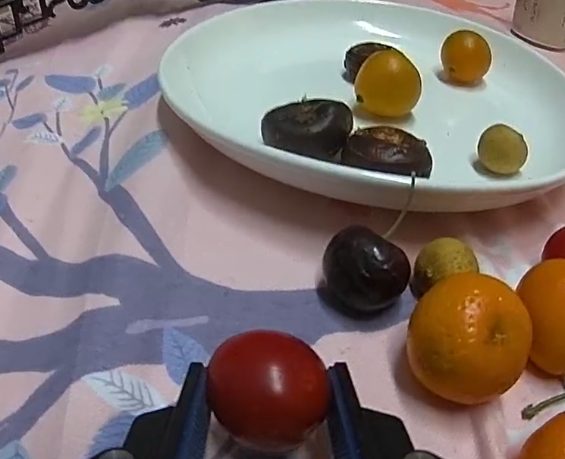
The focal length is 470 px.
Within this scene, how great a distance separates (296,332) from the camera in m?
0.16

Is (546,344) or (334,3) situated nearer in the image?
(546,344)

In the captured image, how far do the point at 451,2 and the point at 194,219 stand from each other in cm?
46.0

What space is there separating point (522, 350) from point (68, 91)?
312mm

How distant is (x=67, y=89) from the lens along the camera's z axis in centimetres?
29.8

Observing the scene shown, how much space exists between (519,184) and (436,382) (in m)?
0.09

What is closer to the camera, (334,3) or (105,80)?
(105,80)

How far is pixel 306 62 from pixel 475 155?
0.14m

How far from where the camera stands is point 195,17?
413 mm

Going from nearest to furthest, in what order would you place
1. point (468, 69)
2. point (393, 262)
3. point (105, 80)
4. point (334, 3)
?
1. point (393, 262)
2. point (468, 69)
3. point (105, 80)
4. point (334, 3)

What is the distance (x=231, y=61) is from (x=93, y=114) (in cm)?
9.6

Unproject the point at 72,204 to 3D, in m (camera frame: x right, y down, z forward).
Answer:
(-0.101, -0.013, 0.210)

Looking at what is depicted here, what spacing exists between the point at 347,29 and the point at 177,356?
11.49 inches

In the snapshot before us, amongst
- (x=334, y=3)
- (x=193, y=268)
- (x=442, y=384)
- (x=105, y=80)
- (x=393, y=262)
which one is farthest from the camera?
(x=334, y=3)

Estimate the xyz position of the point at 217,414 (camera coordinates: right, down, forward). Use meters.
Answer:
(-0.016, 0.045, 0.106)

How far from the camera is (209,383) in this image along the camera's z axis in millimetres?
107

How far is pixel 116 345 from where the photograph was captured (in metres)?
0.15

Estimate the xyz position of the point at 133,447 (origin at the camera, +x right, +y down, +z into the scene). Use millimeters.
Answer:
(-30, 44, 83)

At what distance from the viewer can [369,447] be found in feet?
0.28

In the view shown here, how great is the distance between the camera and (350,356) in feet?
0.50

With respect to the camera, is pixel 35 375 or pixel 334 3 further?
pixel 334 3

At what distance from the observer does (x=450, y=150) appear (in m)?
0.23

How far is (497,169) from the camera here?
0.21m
